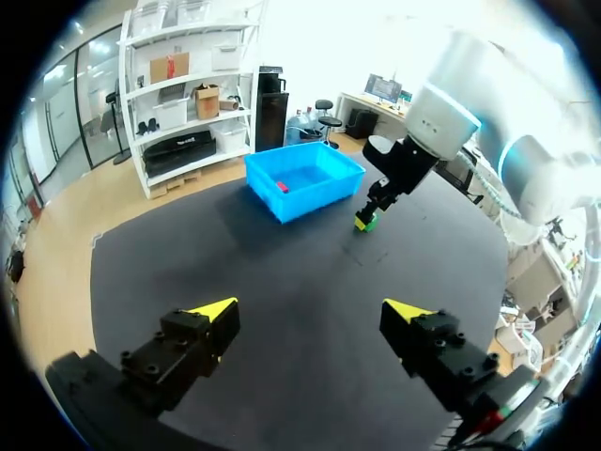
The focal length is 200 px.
From the spot at pixel (322,161), how far is the spot at pixel (470,215)? Report lengths in inches. Answer: 22.6 inches.
Not the pixel distance, the real one: how far is the spot at pixel (356,110) from the spot at pixel (393,166)? Report lengths in inches. Answer: 113.8 inches.
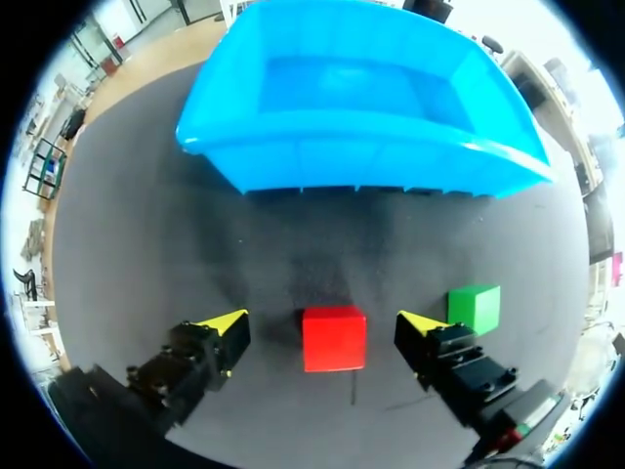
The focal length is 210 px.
From the spot at pixel (318,174), how far is the spot at pixel (349,141)? Report lengths in inches. Answer: 1.4 inches.
Not the pixel distance, the real one: how far is the spot at pixel (209,268) from the spot at pixel (243,263)? Report lengths in inches. Answer: 1.0 inches.
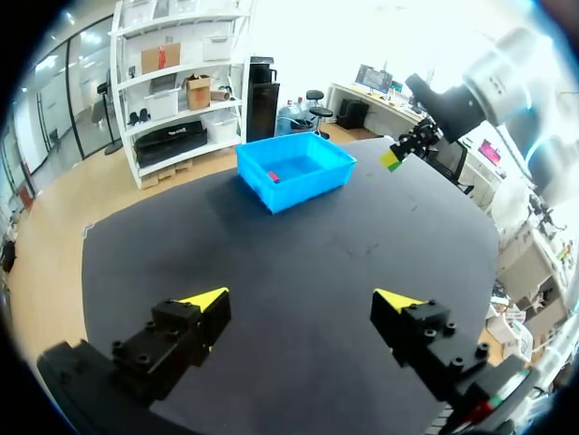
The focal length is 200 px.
From the spot at pixel (277,58), how far is the spot at pixel (363,103)? Report lengths in inches. Answer: 59.2 inches.
Not the pixel distance, the real one: how far is the spot at pixel (417,292) from the spot at pixel (165,87)? Report lengths in inches. Answer: 70.7 inches.
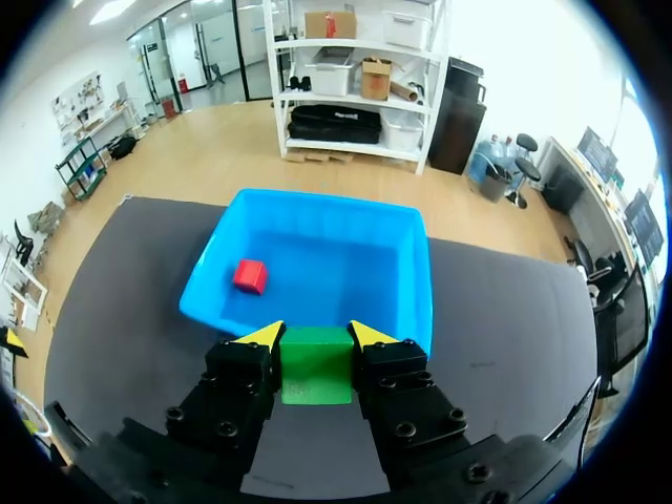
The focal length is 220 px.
From the spot at pixel (254,334), how far is the spot at pixel (213,292)? Report lengths in inches. Answer: 6.1 inches.
Not the pixel distance, the real one: how far is the spot at pixel (439,98) from the spot at pixel (275,62)? Report lengths in inches. Answer: 43.5 inches.
